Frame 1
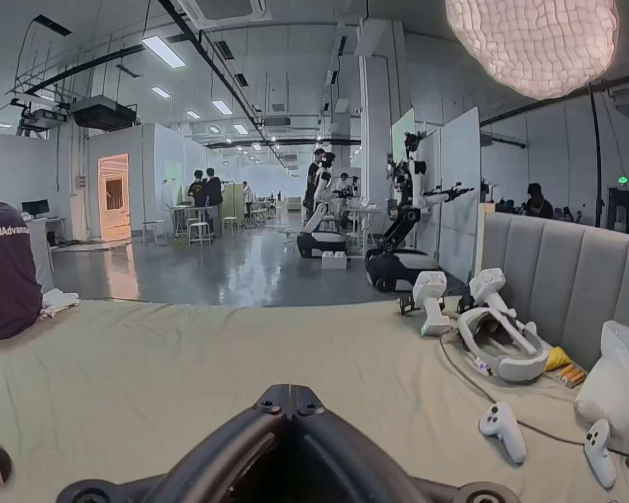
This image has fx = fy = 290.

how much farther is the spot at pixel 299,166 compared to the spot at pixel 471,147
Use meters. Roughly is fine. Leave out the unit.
4.6
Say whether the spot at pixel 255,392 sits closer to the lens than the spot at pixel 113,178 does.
yes
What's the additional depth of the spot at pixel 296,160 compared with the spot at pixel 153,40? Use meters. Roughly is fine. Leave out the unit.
4.1
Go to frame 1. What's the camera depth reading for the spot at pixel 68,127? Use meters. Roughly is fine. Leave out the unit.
4.9
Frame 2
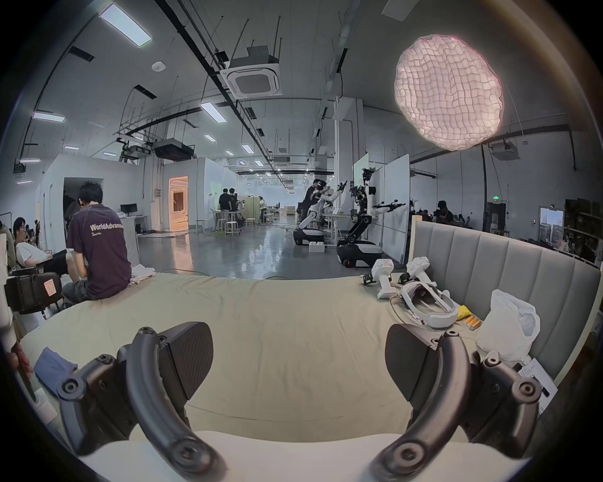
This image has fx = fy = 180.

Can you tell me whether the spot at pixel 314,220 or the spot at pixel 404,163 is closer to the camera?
spot at pixel 404,163
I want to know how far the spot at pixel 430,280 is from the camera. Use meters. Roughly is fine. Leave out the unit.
0.8
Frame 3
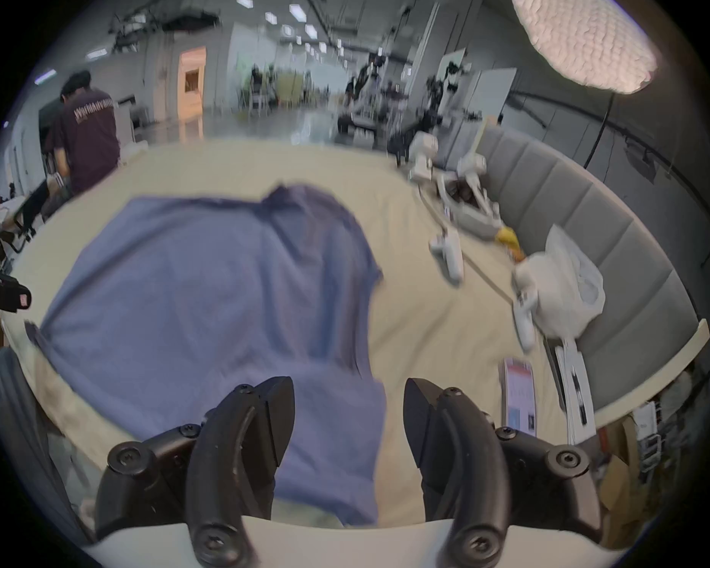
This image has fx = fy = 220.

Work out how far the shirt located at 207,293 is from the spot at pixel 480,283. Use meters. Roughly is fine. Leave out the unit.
0.5
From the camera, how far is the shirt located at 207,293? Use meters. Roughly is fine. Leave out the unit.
0.3
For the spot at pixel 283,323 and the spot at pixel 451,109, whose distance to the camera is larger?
spot at pixel 451,109
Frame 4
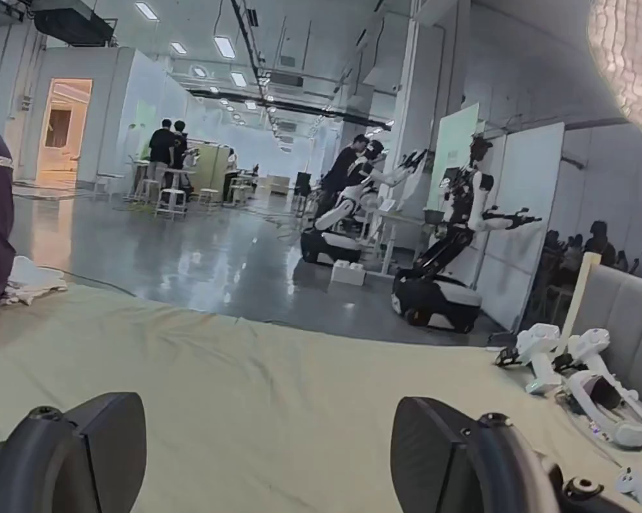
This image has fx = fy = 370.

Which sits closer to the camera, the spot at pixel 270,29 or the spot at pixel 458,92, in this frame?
spot at pixel 458,92
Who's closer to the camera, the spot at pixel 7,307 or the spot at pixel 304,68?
spot at pixel 7,307
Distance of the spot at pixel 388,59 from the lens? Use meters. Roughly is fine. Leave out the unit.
6.5
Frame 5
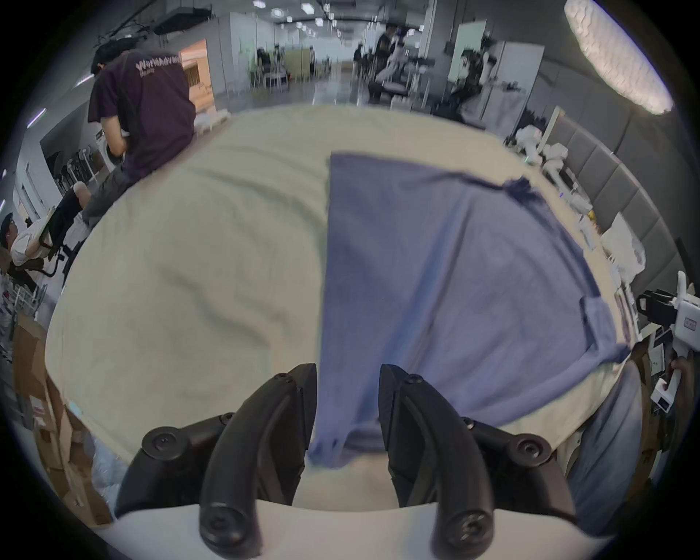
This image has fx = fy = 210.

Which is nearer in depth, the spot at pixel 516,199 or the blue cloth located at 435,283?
blue cloth located at 435,283
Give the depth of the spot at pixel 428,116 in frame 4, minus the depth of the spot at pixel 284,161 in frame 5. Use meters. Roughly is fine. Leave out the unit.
5.4
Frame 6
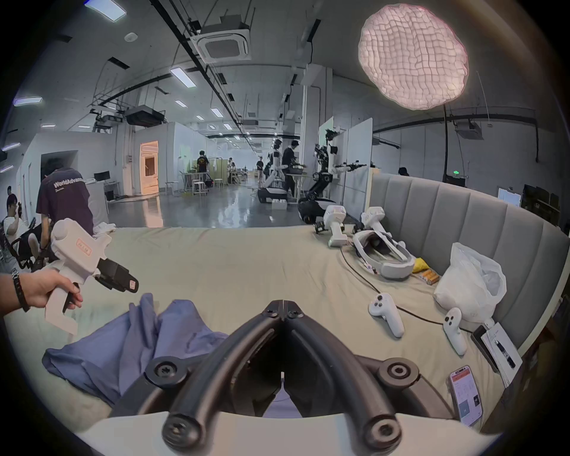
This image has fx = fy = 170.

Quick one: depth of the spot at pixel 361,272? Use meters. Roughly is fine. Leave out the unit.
0.5
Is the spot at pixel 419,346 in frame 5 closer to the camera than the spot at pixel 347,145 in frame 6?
yes
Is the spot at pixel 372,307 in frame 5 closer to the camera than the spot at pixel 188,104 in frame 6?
yes
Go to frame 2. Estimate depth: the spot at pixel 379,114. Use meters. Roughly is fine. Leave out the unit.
5.2
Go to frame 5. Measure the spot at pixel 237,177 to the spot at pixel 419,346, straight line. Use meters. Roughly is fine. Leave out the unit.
0.4
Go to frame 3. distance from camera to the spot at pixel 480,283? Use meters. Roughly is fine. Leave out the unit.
0.4
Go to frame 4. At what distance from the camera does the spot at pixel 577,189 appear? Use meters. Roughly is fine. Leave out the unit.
6.8
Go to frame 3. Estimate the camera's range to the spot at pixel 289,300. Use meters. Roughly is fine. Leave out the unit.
0.3
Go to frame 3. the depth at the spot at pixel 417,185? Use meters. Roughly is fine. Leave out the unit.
0.7
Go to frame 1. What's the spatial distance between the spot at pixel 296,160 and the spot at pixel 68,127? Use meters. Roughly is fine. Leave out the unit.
6.1
